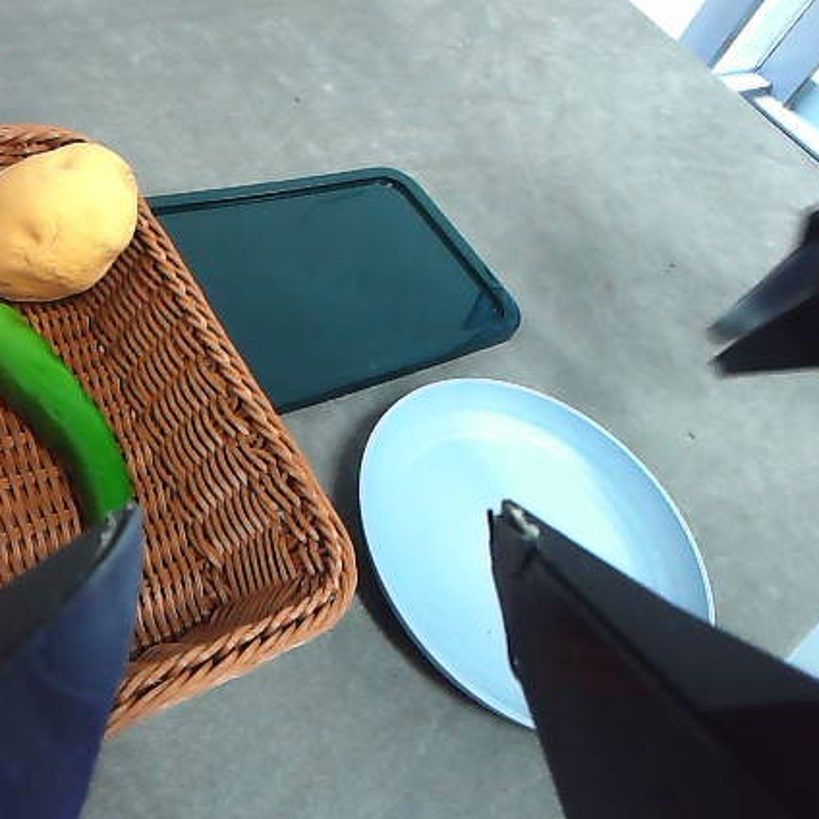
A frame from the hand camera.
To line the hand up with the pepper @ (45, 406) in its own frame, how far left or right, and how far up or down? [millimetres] left 121, down 85
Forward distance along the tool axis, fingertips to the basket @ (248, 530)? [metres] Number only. 0.227
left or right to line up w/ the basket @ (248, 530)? left
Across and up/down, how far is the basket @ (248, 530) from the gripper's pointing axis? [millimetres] left 32, down 134
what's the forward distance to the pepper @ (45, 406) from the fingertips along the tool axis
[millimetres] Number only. 248
